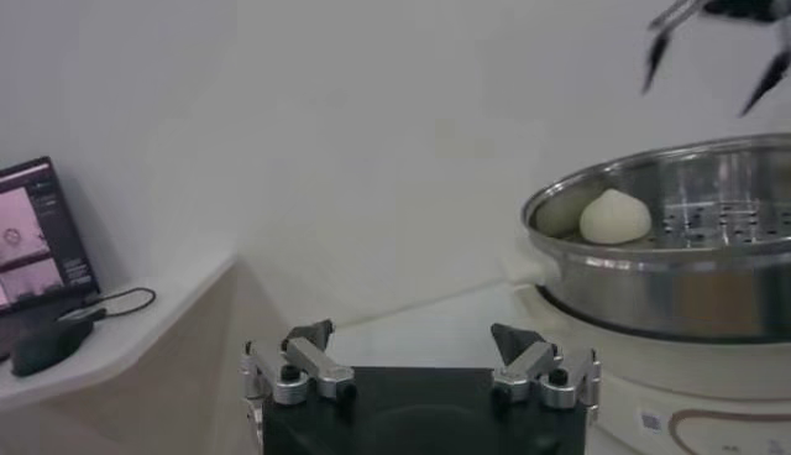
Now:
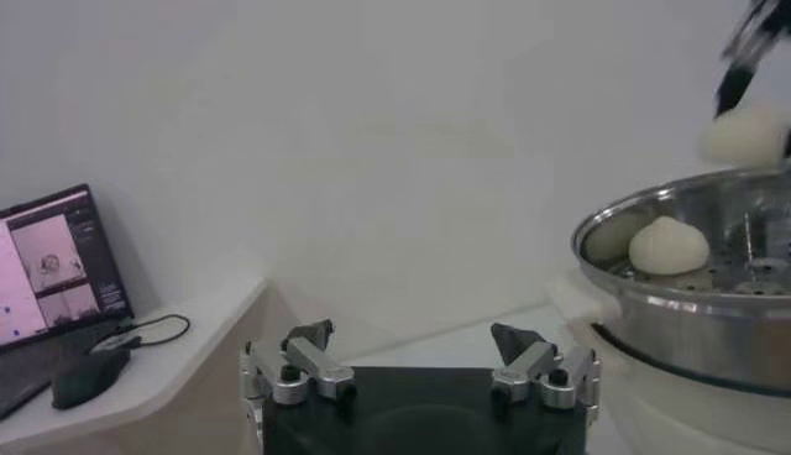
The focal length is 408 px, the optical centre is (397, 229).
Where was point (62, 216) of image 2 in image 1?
[22, 190]
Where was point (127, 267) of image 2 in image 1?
[93, 242]
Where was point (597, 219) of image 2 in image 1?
[548, 192]
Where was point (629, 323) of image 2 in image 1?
[568, 283]
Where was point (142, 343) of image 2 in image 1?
[107, 314]
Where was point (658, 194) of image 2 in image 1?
[604, 170]
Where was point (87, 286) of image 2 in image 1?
[50, 260]
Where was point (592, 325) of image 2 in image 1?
[536, 288]
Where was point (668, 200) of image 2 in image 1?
[613, 176]
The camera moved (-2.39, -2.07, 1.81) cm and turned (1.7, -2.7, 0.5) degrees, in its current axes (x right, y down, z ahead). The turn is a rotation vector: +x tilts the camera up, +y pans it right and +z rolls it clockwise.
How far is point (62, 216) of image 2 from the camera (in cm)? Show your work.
Same point in image 1: (22, 190)
Lens distortion: small
With the camera's turn undone = (22, 190) rotated by (-1.7, 2.7, -0.5) degrees = (57, 207)
Parallax in y = 207 - 216 = -9 px, too small to triangulate
Depth by eye: about 71.8 cm
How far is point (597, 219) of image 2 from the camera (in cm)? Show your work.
Same point in image 1: (548, 192)
Lens distortion: small
With the camera's turn undone = (548, 192) rotated by (-1.7, 2.7, -0.5) degrees = (570, 202)
Parallax in x = 570 - 597 = -27 px
Pixels from centre = 570 - 397 = 173 px
Depth = (focal length * move right - pixels from centre * move ahead) / parallax = (408 * (-2.39) - 173 * 1.81) / (-27) = (-975.12 - 313.13) / (-27) = -1288.25 / (-27) = 47.7 cm
